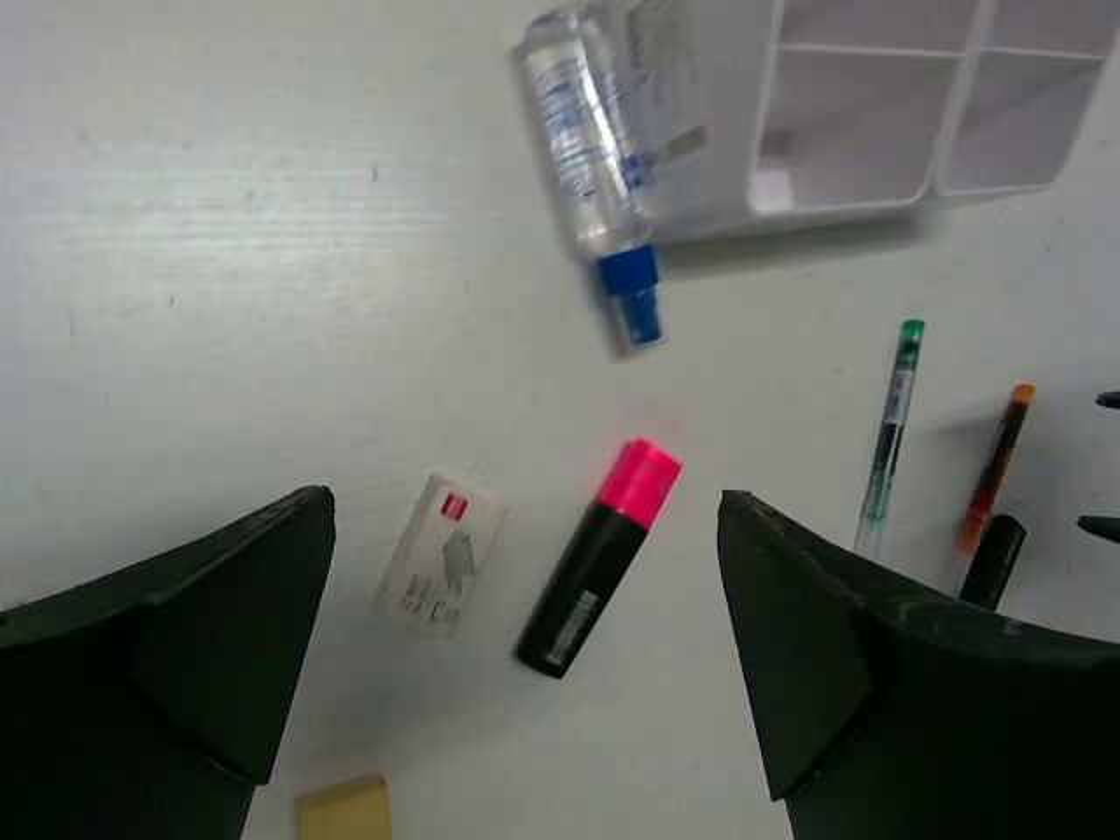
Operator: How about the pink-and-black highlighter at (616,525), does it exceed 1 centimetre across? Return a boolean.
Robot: True
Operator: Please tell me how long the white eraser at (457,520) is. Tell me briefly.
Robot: Tip to tip, the white eraser at (457,520) measures about 5.4 centimetres.
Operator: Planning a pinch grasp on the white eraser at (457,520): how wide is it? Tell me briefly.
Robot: The breadth of the white eraser at (457,520) is about 3.1 centimetres.
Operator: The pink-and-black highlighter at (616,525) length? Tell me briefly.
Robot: The span of the pink-and-black highlighter at (616,525) along its longest direction is 10.5 centimetres.
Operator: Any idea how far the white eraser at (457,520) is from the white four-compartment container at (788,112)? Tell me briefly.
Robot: Straight-line distance, the white eraser at (457,520) to the white four-compartment container at (788,112): 21.5 centimetres.
